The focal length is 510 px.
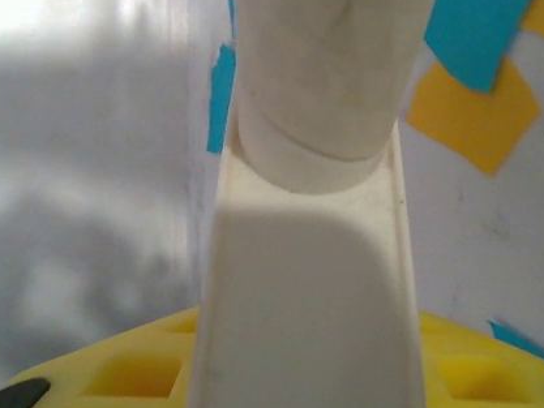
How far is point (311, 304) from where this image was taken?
0.07 metres

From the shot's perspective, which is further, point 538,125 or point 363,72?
point 538,125

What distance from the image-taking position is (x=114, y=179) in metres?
0.52

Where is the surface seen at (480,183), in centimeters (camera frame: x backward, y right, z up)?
(-17.6, 7.4, 0.7)

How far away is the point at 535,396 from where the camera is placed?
69 mm

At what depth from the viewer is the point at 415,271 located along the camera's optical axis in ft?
0.69

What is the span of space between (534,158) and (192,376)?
0.437 feet

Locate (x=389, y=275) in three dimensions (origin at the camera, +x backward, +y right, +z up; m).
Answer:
(-0.074, 0.017, -0.010)

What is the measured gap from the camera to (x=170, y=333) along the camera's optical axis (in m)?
0.09

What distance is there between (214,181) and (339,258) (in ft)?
1.27

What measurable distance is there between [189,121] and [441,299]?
1.257 ft

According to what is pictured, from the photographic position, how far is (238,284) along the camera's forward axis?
2.85 inches

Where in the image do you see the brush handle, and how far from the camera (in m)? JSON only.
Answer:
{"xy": [315, 290], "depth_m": 0.072}

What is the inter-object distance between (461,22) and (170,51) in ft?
1.30

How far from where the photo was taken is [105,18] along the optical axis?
1.616 feet

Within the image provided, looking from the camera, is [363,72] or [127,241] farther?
[127,241]

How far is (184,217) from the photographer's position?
1.803ft
